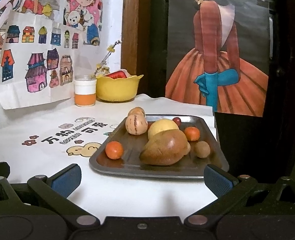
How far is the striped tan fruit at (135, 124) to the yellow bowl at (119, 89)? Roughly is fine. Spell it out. thirty-three centimetres
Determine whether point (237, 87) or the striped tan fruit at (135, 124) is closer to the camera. the striped tan fruit at (135, 124)
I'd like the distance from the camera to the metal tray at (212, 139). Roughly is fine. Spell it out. thirty-five centimetres
